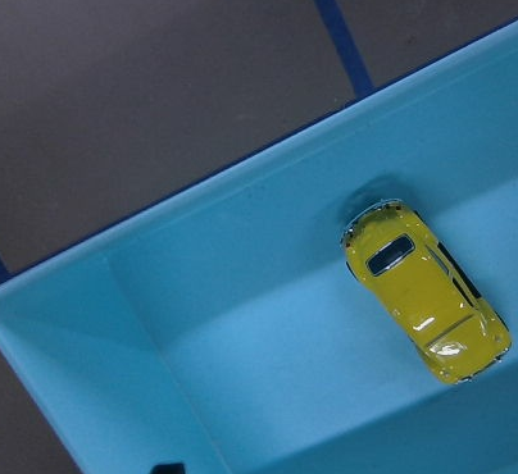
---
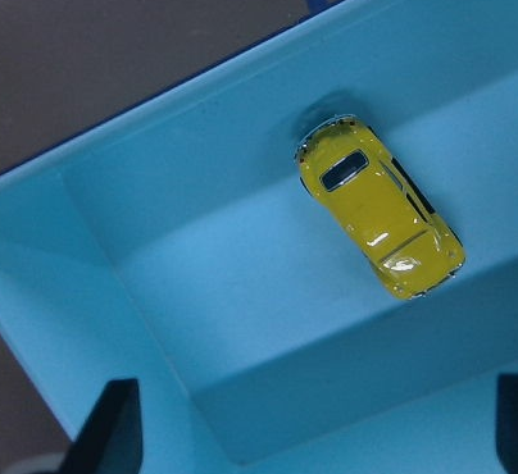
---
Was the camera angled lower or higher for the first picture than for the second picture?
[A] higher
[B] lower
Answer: A
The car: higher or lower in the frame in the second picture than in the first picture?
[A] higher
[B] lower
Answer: A
